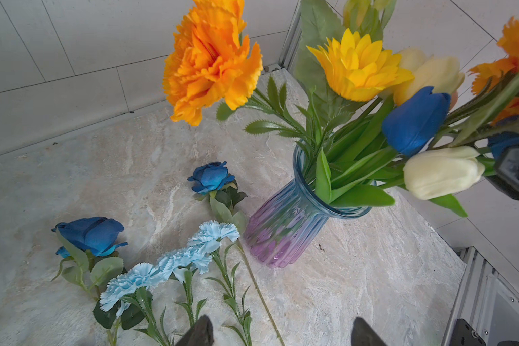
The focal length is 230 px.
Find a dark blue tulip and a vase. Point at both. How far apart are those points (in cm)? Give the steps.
Dark blue tulip: pixel (415, 121), depth ≈ 15.2 cm
Vase: pixel (283, 227), depth ≈ 30.4 cm
Offset in the image plane ≈ 12.7 cm
Depth offset = 30.4 − 15.2 = 15.2 cm
Straight-line distance = √(offset in the image plane² + depth offset²) = √(12.7² + 15.2²) = 19.8 cm
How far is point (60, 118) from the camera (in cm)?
36.6
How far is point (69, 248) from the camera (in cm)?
25.6
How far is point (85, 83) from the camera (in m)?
0.360
